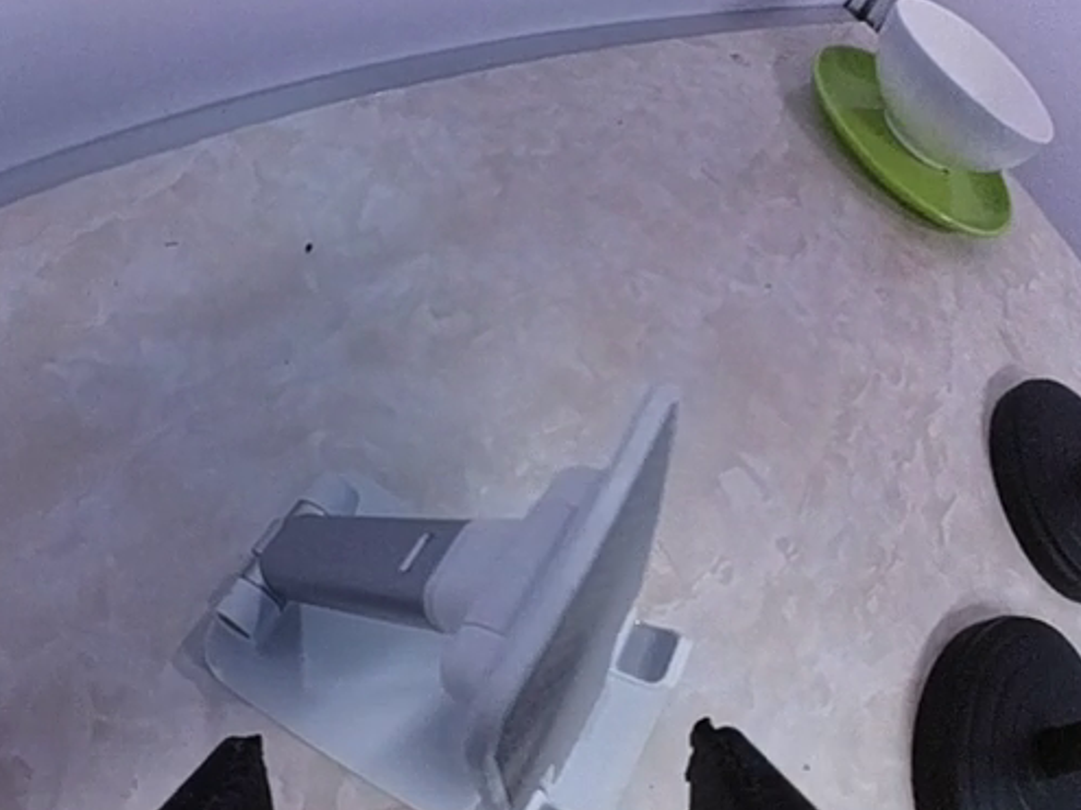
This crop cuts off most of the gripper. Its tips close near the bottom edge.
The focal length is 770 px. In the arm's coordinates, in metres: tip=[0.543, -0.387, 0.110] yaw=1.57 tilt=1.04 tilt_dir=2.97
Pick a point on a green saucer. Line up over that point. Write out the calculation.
Green saucer: pixel (966, 201)
Where the gripper would land: (480, 771)
Gap right in the picture ≈ 0.308 m
Gap up in the picture ≈ 0.267 m
Picture right, in the arm's axes = (cos(yaw), sin(yaw)) = (cos(1.57), sin(1.57)) = (0.001, 1.000)
Picture up, in the arm's axes = (-sin(yaw), cos(yaw)) = (-1.000, 0.001)
Move = gap right · picture right + gap up · picture up = 0.308 · (0.001, 1.000) + 0.267 · (-1.000, 0.001) = (-0.267, 0.308) m
New position = tip + move = (0.543, -0.387) + (-0.267, 0.308) = (0.276, -0.079) m
Length of the move = √((-0.267)² + 0.308²) = 0.408 m
Already lined up (within 0.02 m)? 0.408 ≥ 0.02, so no
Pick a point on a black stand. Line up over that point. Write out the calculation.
Black stand: pixel (1064, 470)
Where the gripper would land: (480, 771)
Gap right in the picture ≈ 0.294 m
Gap up in the picture ≈ 0.102 m
Picture right, in the arm's axes = (cos(yaw), sin(yaw)) = (cos(1.57), sin(1.57)) = (0.001, 1.000)
Picture up, in the arm's axes = (-sin(yaw), cos(yaw)) = (-1.000, 0.001)
Move = gap right · picture right + gap up · picture up = 0.294 · (0.001, 1.000) + 0.102 · (-1.000, 0.001) = (-0.102, 0.294) m
New position = tip + move = (0.543, -0.387) + (-0.102, 0.294) = (0.441, -0.093) m
Length of the move = √((-0.102)² + 0.294²) = 0.311 m
Already lined up (within 0.02 m)? 0.311 ≥ 0.02, so no
